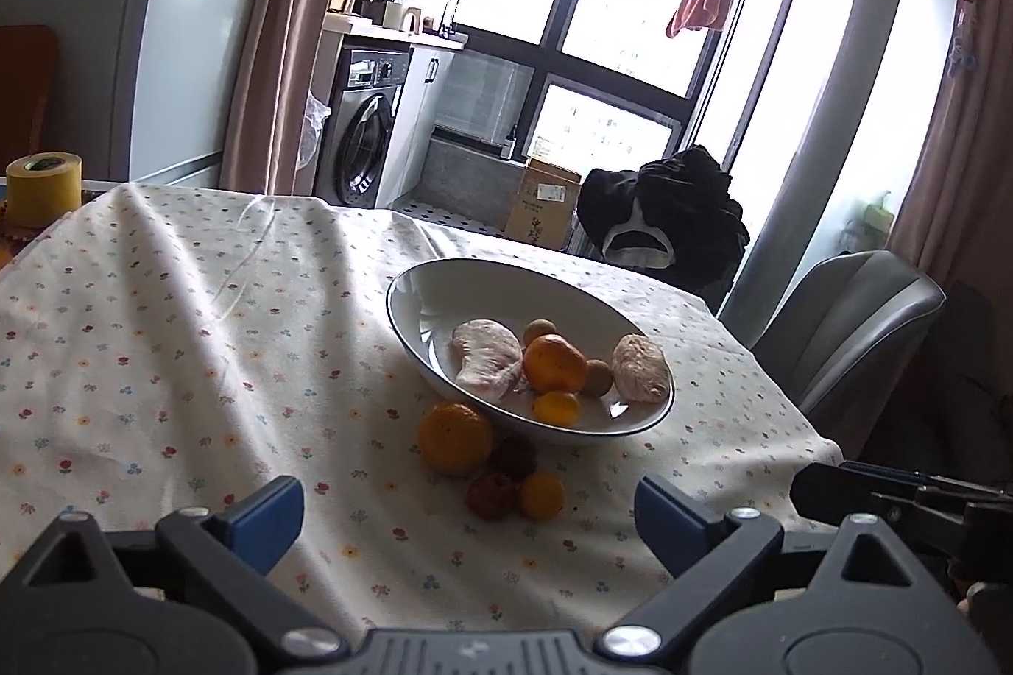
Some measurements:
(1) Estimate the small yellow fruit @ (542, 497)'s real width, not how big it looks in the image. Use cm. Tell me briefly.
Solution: Something like 2.5 cm.
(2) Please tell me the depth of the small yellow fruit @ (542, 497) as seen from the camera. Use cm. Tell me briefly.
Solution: I'd estimate 27.5 cm.
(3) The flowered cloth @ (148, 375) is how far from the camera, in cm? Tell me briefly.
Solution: 27.8 cm or so.
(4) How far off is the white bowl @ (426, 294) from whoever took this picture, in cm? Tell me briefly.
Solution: Roughly 39.9 cm from the viewpoint.
